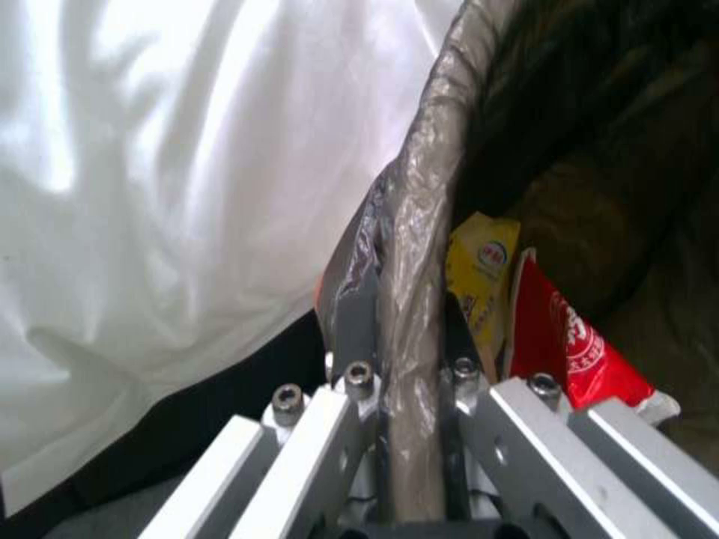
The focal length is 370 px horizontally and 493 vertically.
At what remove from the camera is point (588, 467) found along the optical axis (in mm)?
69

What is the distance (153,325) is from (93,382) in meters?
0.042

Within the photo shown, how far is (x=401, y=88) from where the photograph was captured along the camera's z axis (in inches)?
8.22

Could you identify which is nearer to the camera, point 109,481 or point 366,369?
point 366,369

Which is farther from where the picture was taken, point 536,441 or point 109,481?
point 109,481

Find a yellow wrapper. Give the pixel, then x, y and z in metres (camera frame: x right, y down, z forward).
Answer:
(479, 273), at (0.064, 0.000, 0.198)

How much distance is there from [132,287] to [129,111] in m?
0.066

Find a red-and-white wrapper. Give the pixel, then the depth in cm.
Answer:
(580, 348), 17.2 cm

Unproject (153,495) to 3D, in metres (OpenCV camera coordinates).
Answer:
(-0.197, 0.159, 0.348)

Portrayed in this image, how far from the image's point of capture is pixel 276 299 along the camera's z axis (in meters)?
0.250

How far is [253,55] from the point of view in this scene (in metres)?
0.172

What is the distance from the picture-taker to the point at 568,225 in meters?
0.230

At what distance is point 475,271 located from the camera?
0.197 meters

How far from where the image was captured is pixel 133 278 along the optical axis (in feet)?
0.605

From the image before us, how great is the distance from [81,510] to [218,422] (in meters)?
0.128

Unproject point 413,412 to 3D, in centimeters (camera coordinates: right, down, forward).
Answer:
(1.3, 2.6, 9.2)

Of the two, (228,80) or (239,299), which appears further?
(239,299)

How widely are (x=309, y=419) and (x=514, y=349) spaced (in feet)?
0.507

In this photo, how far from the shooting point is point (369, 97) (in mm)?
203
